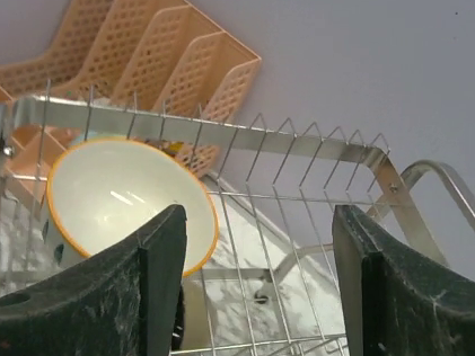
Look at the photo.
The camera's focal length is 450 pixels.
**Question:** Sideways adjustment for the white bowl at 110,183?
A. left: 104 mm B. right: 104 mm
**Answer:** A

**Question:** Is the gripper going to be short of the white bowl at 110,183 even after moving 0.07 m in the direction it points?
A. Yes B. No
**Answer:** A

